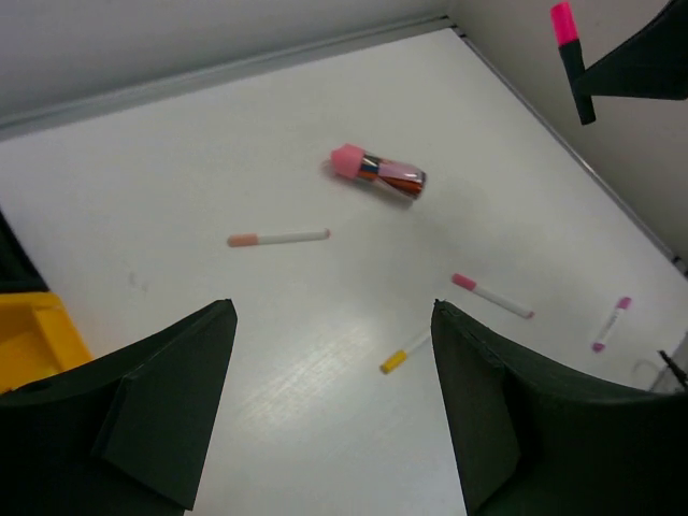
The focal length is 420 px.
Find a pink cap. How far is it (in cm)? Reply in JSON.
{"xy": [347, 158], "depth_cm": 56.0}
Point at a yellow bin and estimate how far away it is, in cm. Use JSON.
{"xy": [41, 344], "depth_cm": 38.5}
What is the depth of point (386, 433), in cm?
44.7
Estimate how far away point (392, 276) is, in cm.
53.9
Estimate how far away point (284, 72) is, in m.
0.649
